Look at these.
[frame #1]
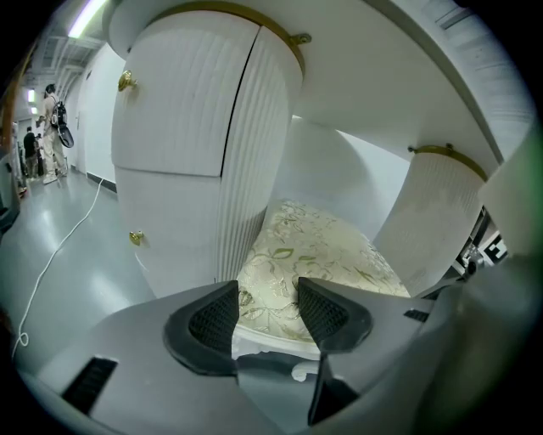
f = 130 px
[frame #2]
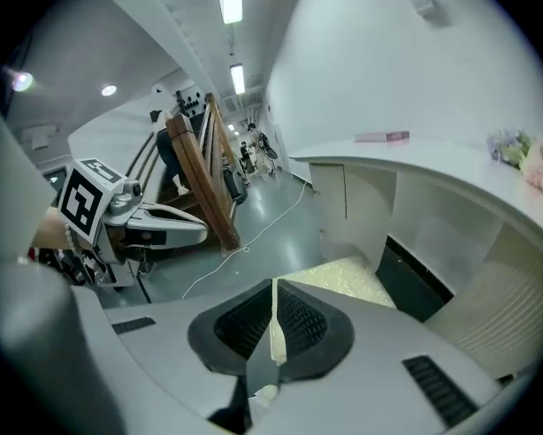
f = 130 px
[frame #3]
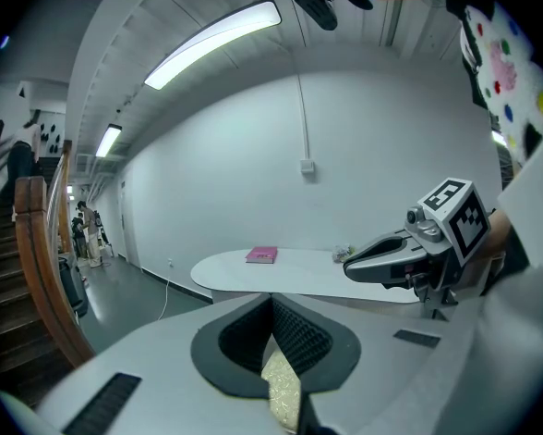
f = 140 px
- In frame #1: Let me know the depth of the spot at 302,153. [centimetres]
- 55 cm
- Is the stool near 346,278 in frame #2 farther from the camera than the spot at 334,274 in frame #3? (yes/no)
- no
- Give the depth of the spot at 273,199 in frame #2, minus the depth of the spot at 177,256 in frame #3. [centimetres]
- 63 cm
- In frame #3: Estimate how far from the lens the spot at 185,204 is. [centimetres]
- 124 cm
